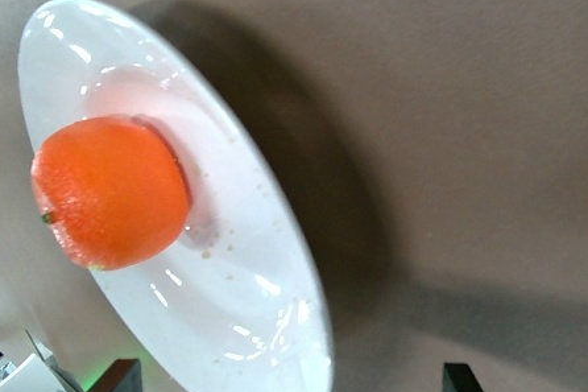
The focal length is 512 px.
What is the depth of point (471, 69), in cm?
13.2
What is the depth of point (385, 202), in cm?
17.2
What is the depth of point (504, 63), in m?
0.126
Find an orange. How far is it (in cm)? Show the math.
Position in the image: (112, 193)
Endpoints: (77, 121), (145, 259)
Size in the image = √((145 − 77)² + (259 − 121)²) = 154 px
Real size ≈ 6.7 cm
Depth = focal length × real size / size in the image = 512 × 6.7 / 154 = 22.3 cm
